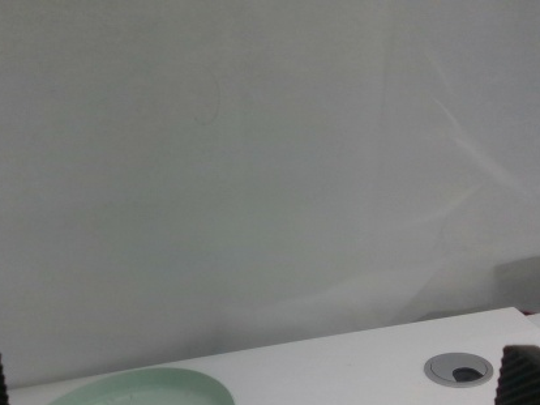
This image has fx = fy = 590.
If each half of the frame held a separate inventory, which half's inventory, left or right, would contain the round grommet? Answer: right
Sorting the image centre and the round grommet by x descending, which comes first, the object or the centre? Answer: the object
